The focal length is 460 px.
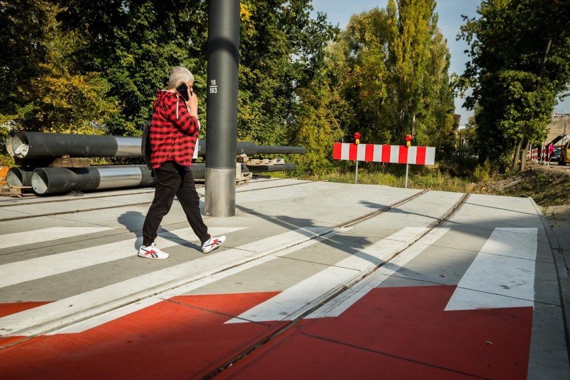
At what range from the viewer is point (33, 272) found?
13.0 feet

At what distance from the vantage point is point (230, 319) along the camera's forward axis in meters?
3.12

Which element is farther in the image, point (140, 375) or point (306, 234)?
point (306, 234)

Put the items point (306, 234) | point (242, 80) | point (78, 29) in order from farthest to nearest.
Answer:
point (242, 80) → point (78, 29) → point (306, 234)

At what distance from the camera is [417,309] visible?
347cm

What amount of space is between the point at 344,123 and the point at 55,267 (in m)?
34.3

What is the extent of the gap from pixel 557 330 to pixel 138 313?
2.92m

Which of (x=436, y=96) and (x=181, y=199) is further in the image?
(x=436, y=96)

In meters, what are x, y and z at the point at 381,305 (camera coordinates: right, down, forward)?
(0.74, 0.89, 3.52)

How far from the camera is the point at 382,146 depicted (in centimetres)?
1489

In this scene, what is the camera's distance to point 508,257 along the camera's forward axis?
537 centimetres

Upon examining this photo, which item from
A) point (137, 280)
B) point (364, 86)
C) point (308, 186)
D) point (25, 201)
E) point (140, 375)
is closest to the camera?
point (140, 375)

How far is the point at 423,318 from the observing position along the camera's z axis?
329 cm

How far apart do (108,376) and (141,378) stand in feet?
0.54

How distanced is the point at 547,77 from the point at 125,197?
81.5 ft

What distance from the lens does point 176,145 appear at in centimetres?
456

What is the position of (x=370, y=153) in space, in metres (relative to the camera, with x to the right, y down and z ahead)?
(2.81, -1.19, 14.89)

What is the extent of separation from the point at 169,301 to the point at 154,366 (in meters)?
1.03

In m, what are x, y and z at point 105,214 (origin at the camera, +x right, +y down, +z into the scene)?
(-2.78, 0.38, 7.05)

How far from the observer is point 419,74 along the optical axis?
29.8 meters

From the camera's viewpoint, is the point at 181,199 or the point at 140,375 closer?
the point at 140,375

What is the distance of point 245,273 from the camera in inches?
167

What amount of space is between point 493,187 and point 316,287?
22247mm
